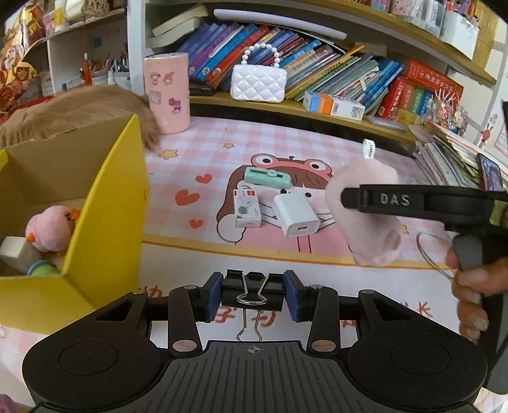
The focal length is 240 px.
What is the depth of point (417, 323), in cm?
6.1
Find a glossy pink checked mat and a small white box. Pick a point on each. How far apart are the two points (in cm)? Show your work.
Glossy pink checked mat: pixel (286, 140), depth ≈ 46.4 cm
Small white box: pixel (247, 208), depth ≈ 28.7 cm
Gap across the image ≈ 16.5 cm
Depth gap = 46.4 - 28.7 = 17.7 cm
Distance = √(gap across the image² + depth gap²) = √(16.5² + 17.7²) = 24.2 cm
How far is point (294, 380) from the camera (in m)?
0.047
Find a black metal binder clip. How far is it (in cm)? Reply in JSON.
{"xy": [252, 291], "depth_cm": 12.8}
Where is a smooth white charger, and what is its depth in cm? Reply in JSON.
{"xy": [297, 214], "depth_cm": 27.5}
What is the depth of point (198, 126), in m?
0.474
